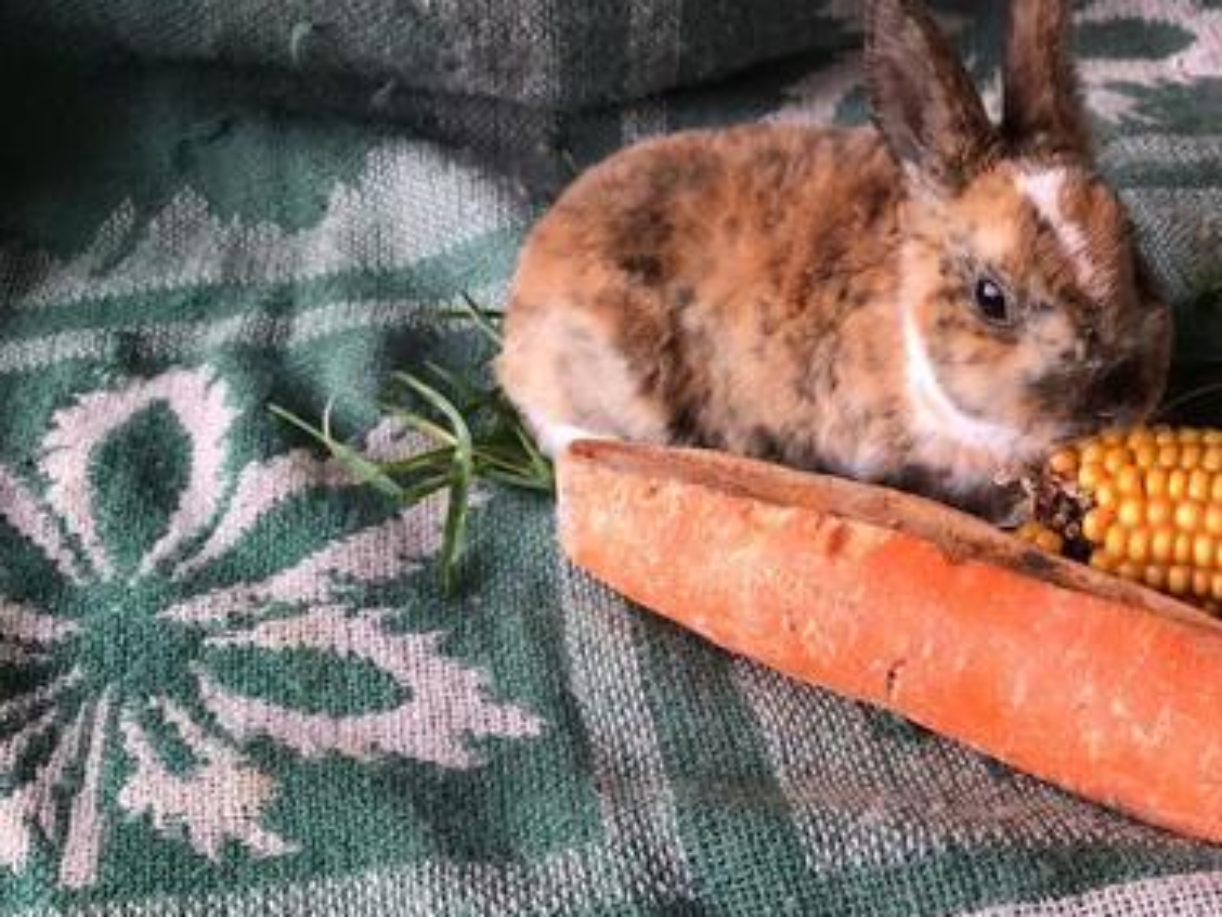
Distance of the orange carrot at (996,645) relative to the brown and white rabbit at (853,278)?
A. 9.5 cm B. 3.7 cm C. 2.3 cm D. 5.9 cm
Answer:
A
